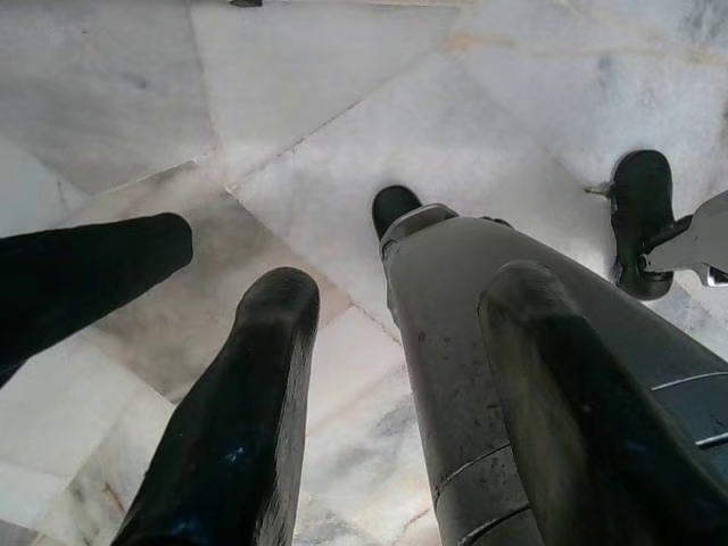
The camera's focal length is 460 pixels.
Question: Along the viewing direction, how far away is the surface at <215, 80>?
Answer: 55.2cm.

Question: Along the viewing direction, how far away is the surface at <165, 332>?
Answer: 62.7cm.

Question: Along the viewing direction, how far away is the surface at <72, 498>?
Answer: 70.0cm.

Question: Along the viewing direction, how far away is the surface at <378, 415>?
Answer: 64.5cm.

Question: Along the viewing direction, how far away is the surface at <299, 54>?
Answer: 54.3cm.

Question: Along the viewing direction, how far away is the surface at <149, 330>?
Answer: 62.7cm.

